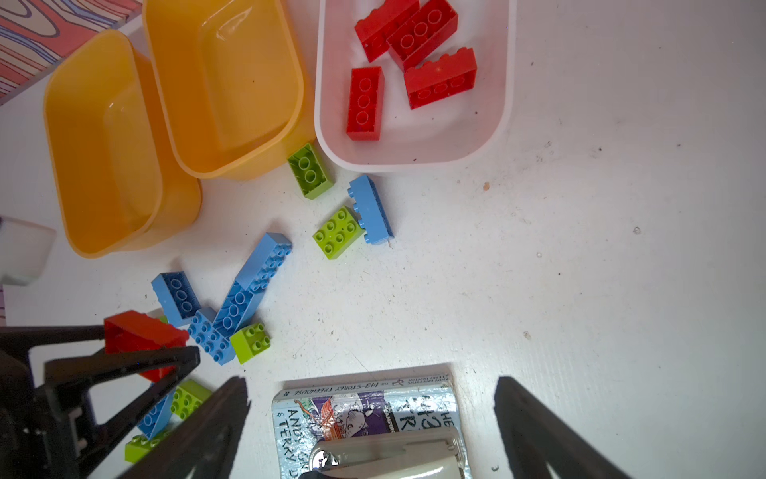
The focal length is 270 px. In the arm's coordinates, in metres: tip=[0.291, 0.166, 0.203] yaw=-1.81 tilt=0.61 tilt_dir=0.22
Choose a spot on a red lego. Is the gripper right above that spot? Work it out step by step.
Red lego: pixel (139, 331)
Where the gripper would land: (420, 303)
Error right in the image ≈ -0.189 m
Error up in the image ≈ -0.006 m
Image right, in the arm's axes = (cos(yaw), sin(yaw)) = (cos(-1.81), sin(-1.81)) = (-0.237, -0.972)
Image up, in the arm's axes = (-sin(yaw), cos(yaw)) = (0.972, -0.237)
Move = error right × image right + error up × image up = -0.189 × (-0.237, -0.972) + (-0.006) × (0.972, -0.237) = (0.039, 0.185) m
New position = tip + move = (0.291, 0.166) + (0.039, 0.185) = (0.330, 0.351) m
Distance to move = √(0.039² + 0.185²) = 0.189 m
Lined up (within 0.02 m)? 0.189 ≥ 0.02, so no
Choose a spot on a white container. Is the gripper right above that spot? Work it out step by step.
White container: pixel (414, 156)
Where the gripper would land: (420, 303)
Error right in the image ≈ -0.003 m
Error up in the image ≈ 0.143 m
Image right, in the arm's axes = (cos(yaw), sin(yaw)) = (cos(-1.81), sin(-1.81)) = (-0.237, -0.972)
Image up, in the arm's axes = (-sin(yaw), cos(yaw)) = (0.972, -0.237)
Move = error right × image right + error up × image up = -0.003 × (-0.237, -0.972) + 0.143 × (0.972, -0.237) = (0.140, -0.031) m
New position = tip + move = (0.291, 0.166) + (0.140, -0.031) = (0.431, 0.135) m
Distance to move = √(0.140² + (-0.031)²) = 0.143 m
Lined up (within 0.02 m)? 0.143 ≥ 0.02, so no
